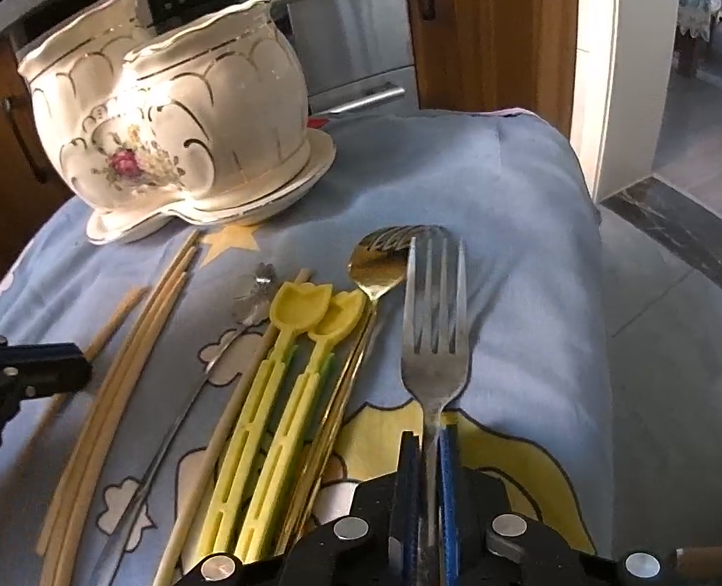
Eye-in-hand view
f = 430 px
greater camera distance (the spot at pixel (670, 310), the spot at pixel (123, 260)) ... The spot at pixel (670, 310).
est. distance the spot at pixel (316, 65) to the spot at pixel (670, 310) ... 81.3 centimetres.
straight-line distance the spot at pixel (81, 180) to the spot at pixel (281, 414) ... 19.0 centimetres.
